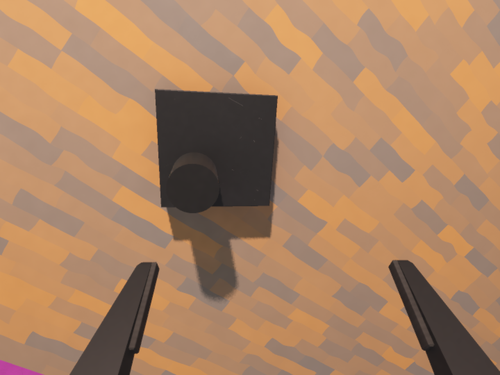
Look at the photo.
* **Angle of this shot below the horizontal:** 69 deg
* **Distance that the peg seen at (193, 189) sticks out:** 27 millimetres
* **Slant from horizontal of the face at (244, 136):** 0 deg
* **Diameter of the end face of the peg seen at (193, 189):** 25 millimetres
